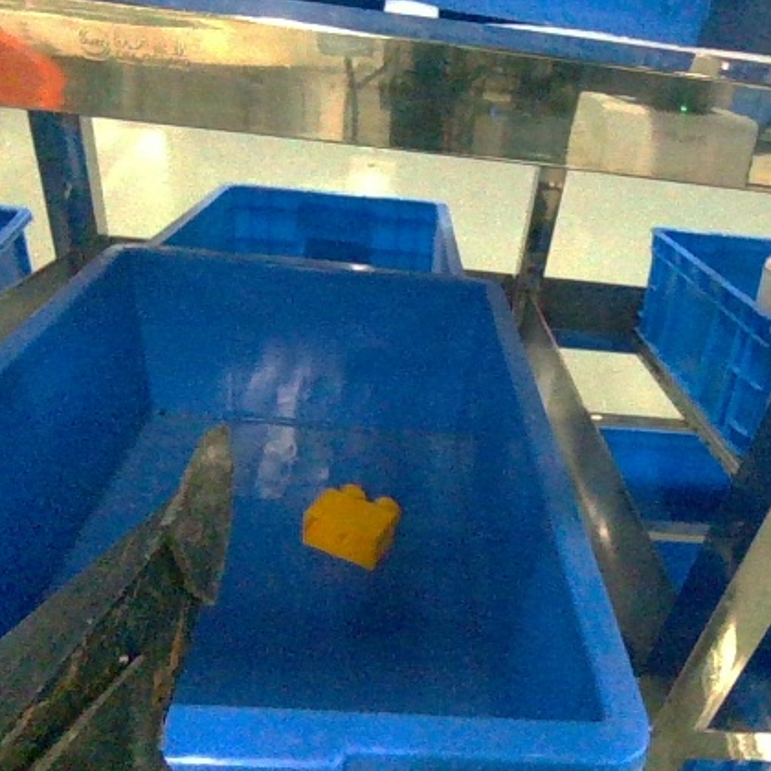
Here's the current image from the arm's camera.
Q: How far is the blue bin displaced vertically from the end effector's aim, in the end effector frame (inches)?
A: Jog 7.3 inches down.
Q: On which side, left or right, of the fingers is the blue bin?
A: Confirmed: left.
